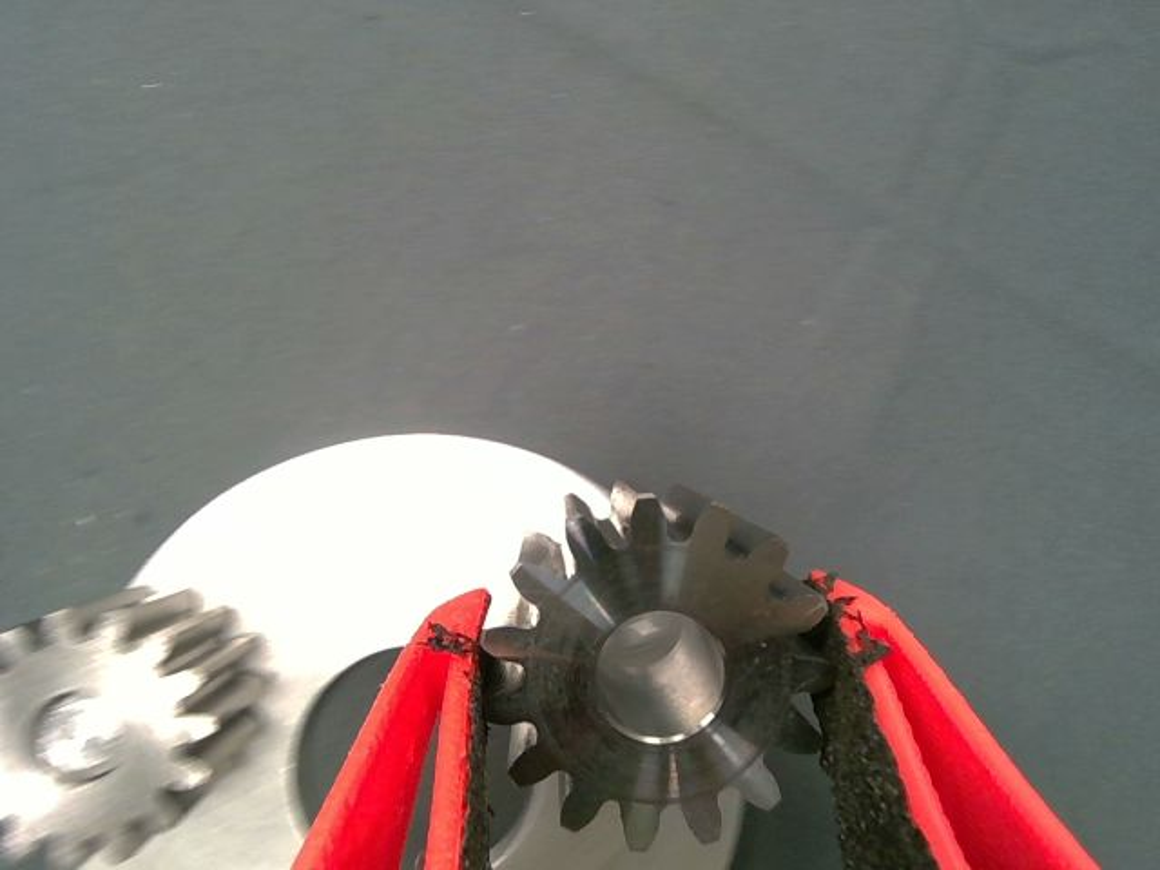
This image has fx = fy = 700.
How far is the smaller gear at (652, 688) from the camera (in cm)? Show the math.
Physical span ≈ 3.7 cm
Endpoints: (607, 800), (725, 510)
Apparent span = √((725 - 607)² + (800 - 510)²) = 313 px
Depth = focal length × physical span / apparent span = 700 × 3.7 / 313 = 8.3 cm
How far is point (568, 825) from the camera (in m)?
0.084
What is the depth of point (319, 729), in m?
0.145
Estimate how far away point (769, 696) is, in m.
0.081
